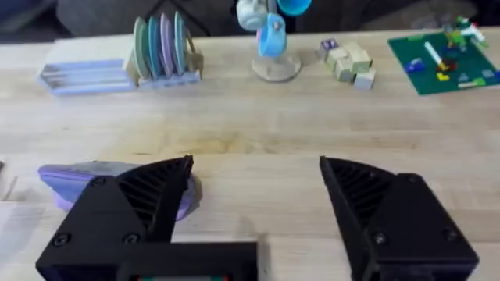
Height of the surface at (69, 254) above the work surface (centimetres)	33.8
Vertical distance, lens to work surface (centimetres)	41.9
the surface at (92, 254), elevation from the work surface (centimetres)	33.8
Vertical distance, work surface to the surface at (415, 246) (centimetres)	33.1
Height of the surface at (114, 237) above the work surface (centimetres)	33.5
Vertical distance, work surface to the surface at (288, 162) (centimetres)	0.0
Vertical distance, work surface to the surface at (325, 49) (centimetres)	2.6
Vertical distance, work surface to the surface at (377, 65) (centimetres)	0.0
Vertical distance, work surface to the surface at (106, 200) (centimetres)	32.7
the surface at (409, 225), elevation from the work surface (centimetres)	32.7
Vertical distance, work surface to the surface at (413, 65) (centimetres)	1.7
